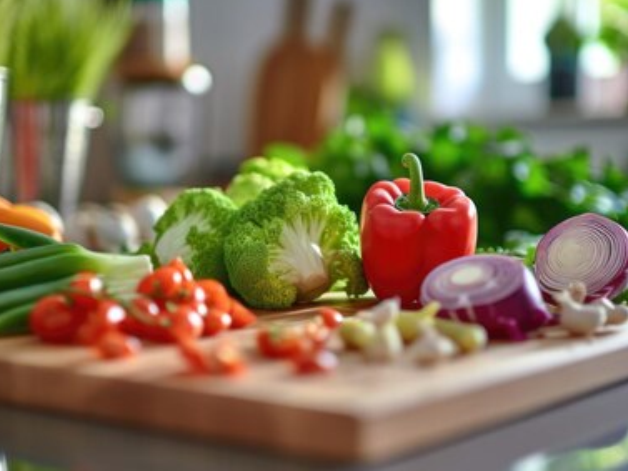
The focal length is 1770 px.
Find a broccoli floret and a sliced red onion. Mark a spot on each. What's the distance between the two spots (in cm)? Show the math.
Broccoli floret: at (294, 245), depth ≈ 126.4 cm
Sliced red onion: at (488, 295), depth ≈ 109.6 cm
Difference across the image ≈ 12.6 cm
Depth difference = 126.4 − 109.6 = 16.8 cm
Distance = √(difference across the image² + depth difference²) = √(12.6² + 16.8²) = 21.0 cm
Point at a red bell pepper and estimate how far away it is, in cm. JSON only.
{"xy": [413, 232], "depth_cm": 123.2}
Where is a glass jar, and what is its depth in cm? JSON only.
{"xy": [159, 34], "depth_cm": 289.7}
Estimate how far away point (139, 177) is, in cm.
289.5
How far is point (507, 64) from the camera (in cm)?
308.0
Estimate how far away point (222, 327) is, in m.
1.107
